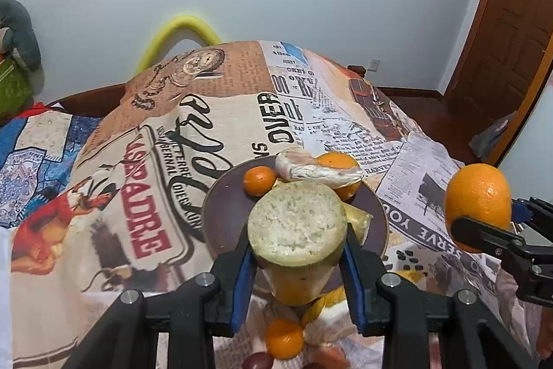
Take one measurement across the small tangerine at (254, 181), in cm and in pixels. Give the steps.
Actual span: about 3.5 cm
Opposite edges: (243, 181), (275, 181)
Apparent span = 275 - 243 = 32 px
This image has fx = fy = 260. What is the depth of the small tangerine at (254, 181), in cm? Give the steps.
Distance from the camera = focal length * actual span / apparent span = 260 * 3.5 / 32 = 28.4 cm
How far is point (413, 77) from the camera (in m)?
1.937
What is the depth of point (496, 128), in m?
1.357
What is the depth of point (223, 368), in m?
0.146
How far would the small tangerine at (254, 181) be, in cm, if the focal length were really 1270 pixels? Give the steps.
Distance from the camera = focal length * actual span / apparent span = 1270 * 3.5 / 32 = 138.9 cm
